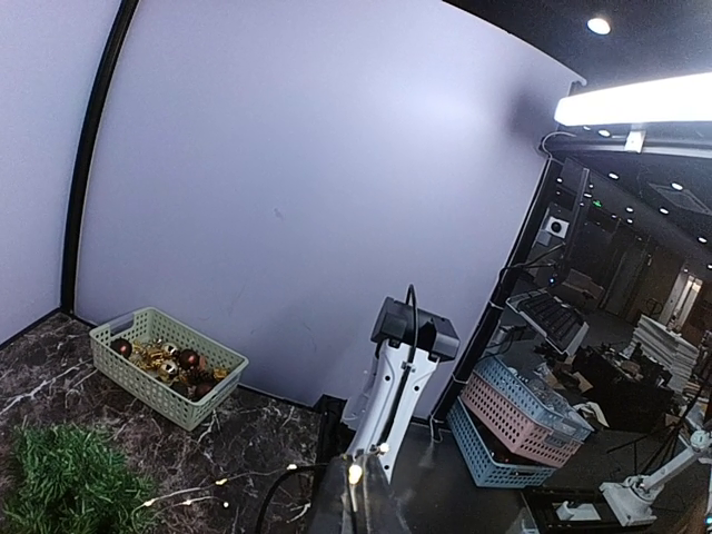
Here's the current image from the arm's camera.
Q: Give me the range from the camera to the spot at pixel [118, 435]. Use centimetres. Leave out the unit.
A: 54.5
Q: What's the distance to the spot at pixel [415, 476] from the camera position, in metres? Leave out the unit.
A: 0.715
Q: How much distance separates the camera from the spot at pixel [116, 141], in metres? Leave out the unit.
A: 0.735
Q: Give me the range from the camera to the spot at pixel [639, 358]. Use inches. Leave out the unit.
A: 119.8
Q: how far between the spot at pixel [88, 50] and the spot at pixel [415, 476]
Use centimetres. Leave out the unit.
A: 115.6
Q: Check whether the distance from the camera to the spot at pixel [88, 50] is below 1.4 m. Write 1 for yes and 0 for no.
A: 1
